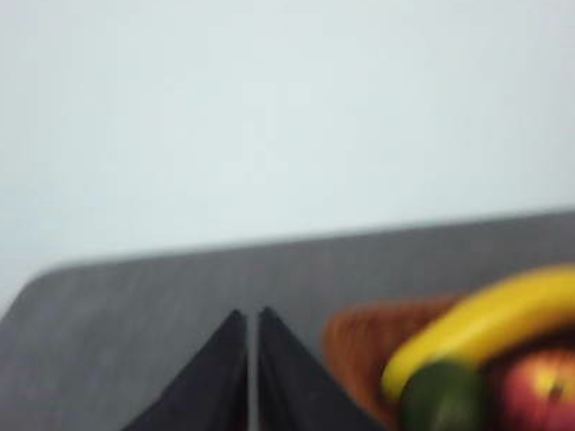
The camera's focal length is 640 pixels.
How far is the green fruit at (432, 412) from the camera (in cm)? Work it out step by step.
Real size ≈ 5.2 cm
Endpoints: (399, 412), (486, 412)
Size in pixels = 486 - 399 = 87 px
Depth = focal length * real size / size in pixels = 640 * 5.2 / 87 = 38.3 cm
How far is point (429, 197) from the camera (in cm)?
77.9
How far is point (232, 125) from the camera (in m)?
0.736
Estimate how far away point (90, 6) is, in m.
0.687
